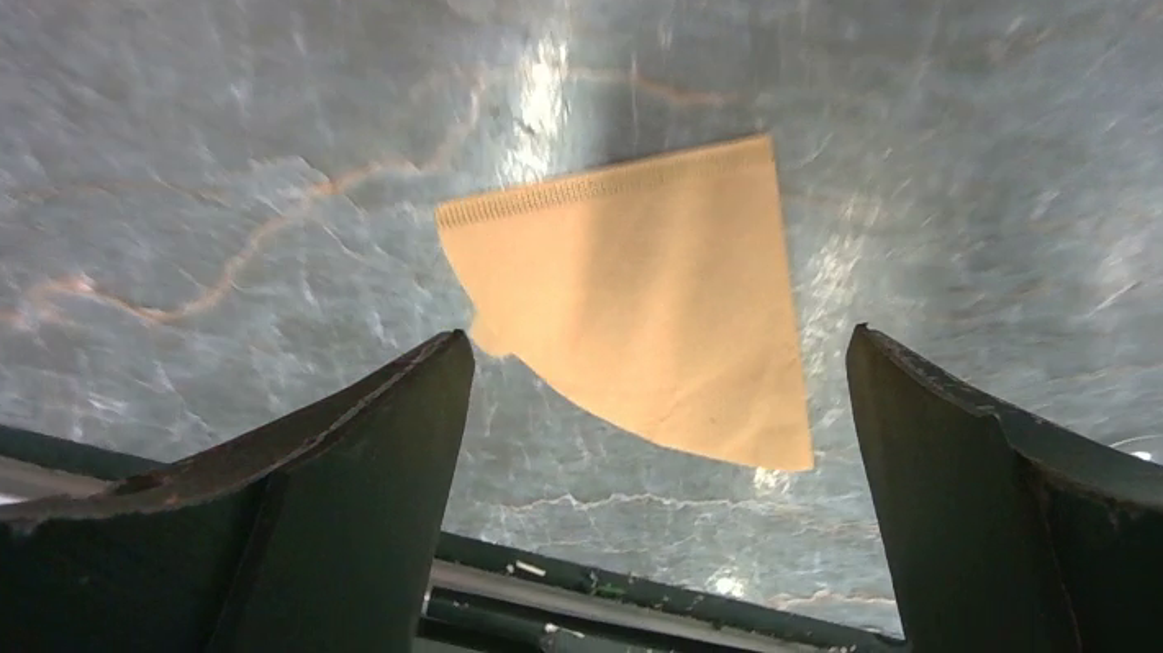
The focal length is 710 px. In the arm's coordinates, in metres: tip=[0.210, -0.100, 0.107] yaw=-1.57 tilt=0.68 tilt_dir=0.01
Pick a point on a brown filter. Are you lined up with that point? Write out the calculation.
Brown filter: at (619, 261)
Spot straight below the gripper: (661, 260)
Error right in the image ≈ -0.014 m
Error up in the image ≈ 0.000 m
Image right, in the arm's axes = (cos(yaw), sin(yaw)) = (cos(-1.57), sin(-1.57)) = (0.001, -1.000)
Image up, in the arm's axes = (-sin(yaw), cos(yaw)) = (1.000, 0.001)
Move = error right × image right + error up × image up = -0.014 × (0.001, -1.000) + 0.000 × (1.000, 0.001) = (0.000, 0.014) m
New position = tip + move = (0.210, -0.100) + (0.000, 0.014) = (0.210, -0.086) m
Distance to move = √(0.000² + 0.014²) = 0.014 m
Lined up (within 0.02 m)? 0.014 < 0.02, so yes
